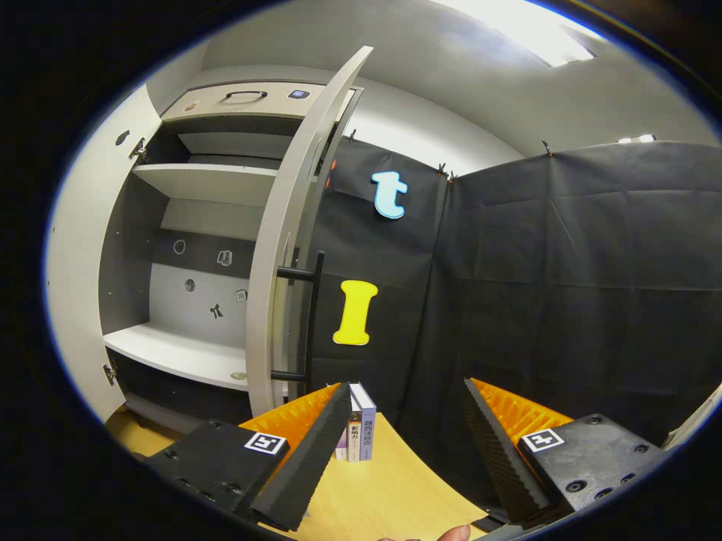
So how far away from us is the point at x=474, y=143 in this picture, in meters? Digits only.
1.616
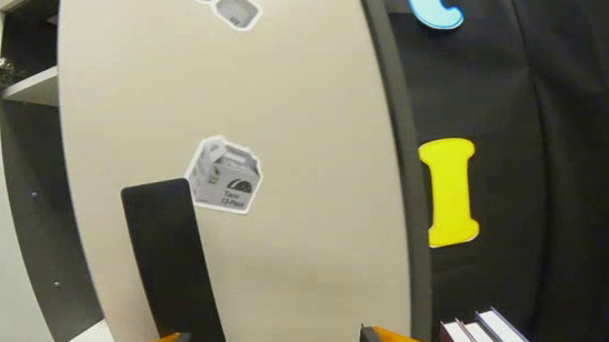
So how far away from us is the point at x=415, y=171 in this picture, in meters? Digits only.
0.310
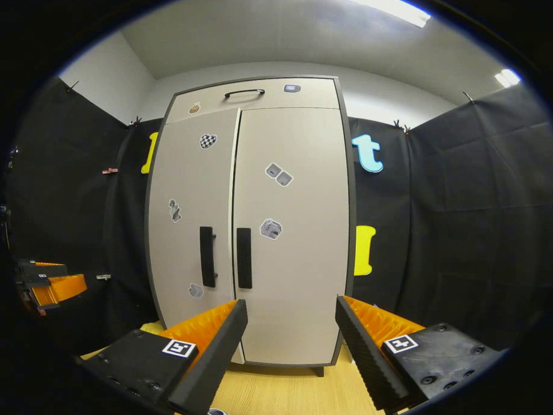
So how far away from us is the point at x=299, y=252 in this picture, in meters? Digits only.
0.377
